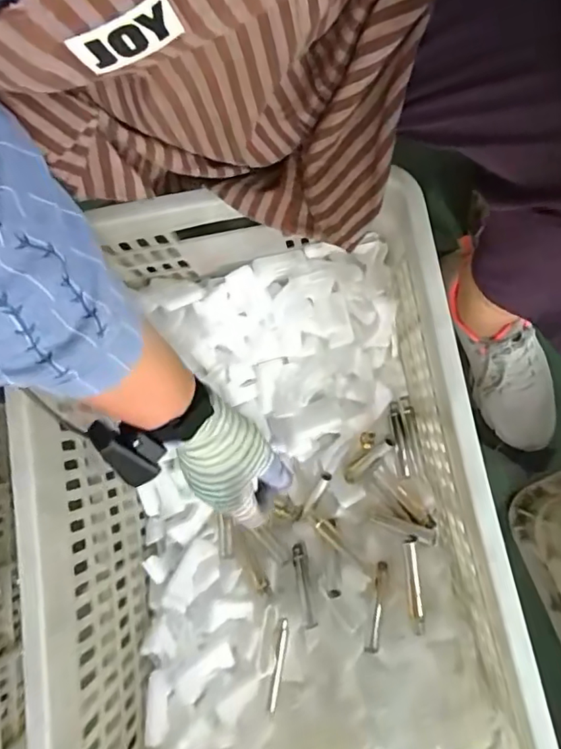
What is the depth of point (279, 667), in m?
0.524
